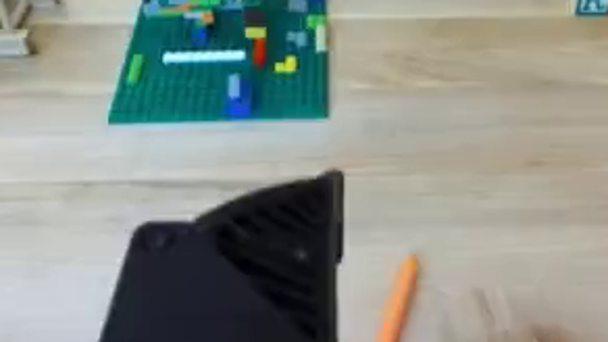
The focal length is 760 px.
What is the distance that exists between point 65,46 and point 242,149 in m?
0.198

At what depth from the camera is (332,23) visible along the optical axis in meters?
0.633

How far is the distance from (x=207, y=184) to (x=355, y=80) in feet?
0.483

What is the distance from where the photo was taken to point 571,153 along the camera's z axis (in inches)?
20.38

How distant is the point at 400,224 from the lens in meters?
0.482

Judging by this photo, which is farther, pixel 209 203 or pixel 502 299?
pixel 209 203

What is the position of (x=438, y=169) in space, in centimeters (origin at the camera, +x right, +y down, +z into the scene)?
(9.2, -0.1, 51.3)

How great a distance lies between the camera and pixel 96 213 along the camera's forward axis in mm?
499

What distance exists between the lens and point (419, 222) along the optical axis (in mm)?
482

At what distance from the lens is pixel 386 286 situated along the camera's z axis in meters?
0.450

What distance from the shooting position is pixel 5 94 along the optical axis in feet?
1.928

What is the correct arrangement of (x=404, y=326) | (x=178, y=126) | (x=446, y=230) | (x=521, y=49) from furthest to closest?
(x=521, y=49)
(x=178, y=126)
(x=446, y=230)
(x=404, y=326)

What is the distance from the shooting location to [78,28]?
0.646m

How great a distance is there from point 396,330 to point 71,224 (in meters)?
0.217

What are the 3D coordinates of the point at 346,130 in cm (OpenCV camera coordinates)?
(3.1, -2.9, 54.3)

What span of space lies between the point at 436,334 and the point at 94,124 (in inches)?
11.45

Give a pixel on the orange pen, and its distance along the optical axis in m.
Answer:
(388, 326), 0.430 m

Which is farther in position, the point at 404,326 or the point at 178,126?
the point at 178,126
